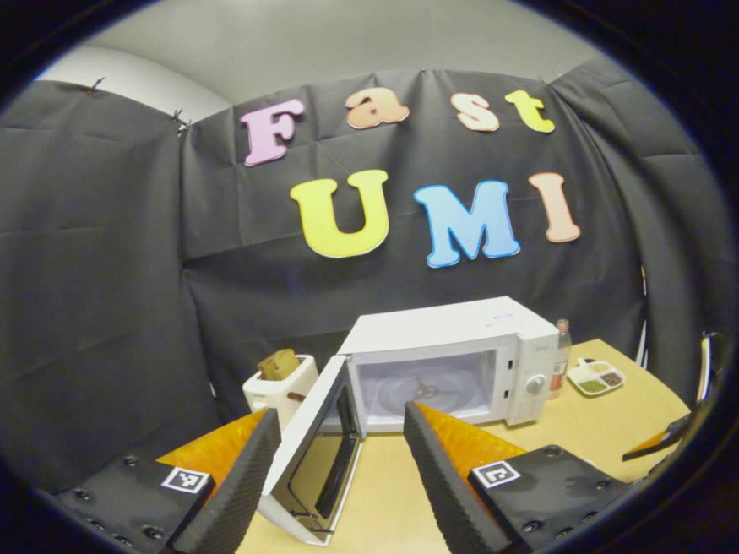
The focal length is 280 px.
The point at (247, 482) lies at roughly 6.5 cm from the camera.
By my estimate, the point at (420, 484) is 35.5 cm from the camera.
The estimated depth of the point at (296, 377) from the camera is 60.1 cm.
In camera coordinates, the point at (273, 230) has a depth of 90.8 cm.
The nearer to the camera, of the point at (249, 392) and the point at (448, 141), is the point at (249, 392).
The actual distance between the point at (505, 421) and the point at (448, 141) is close to 106.3 cm.
Measured from the camera, the point at (505, 421) is 49.3 cm away.
